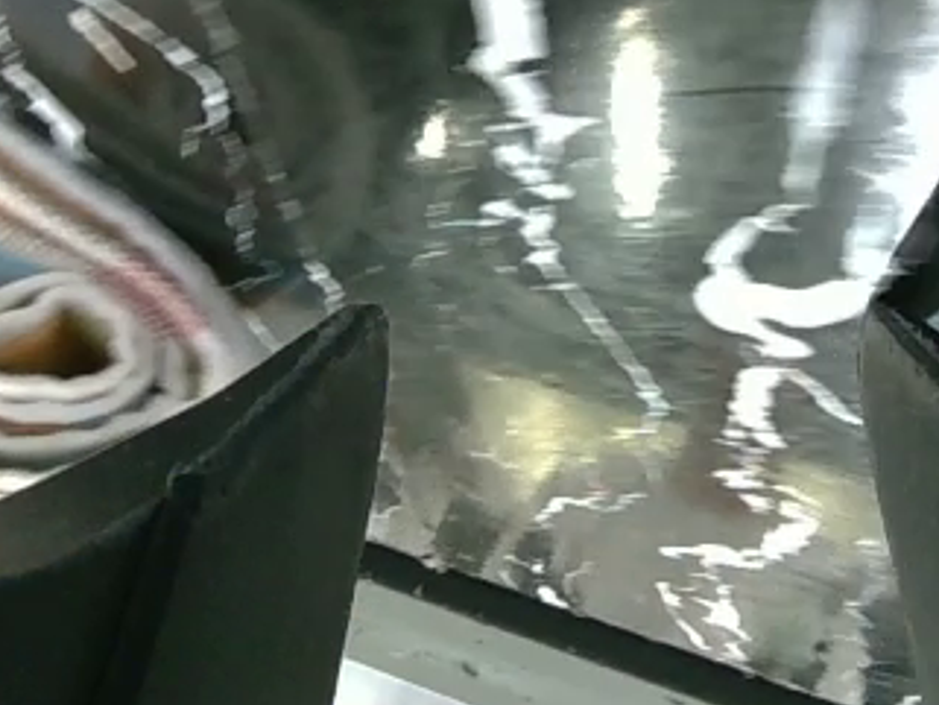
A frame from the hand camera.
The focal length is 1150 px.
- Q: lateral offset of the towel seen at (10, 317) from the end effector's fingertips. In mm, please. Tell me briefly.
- 106 mm to the left.
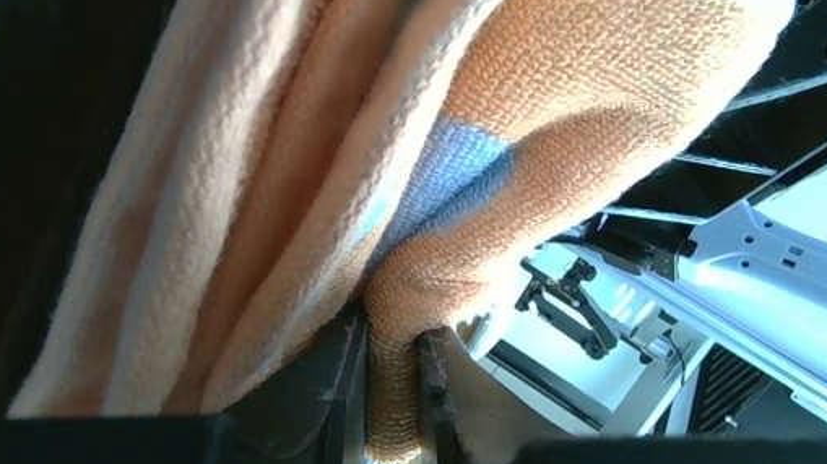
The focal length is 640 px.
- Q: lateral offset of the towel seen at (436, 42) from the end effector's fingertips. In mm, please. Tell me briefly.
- 7 mm to the right.
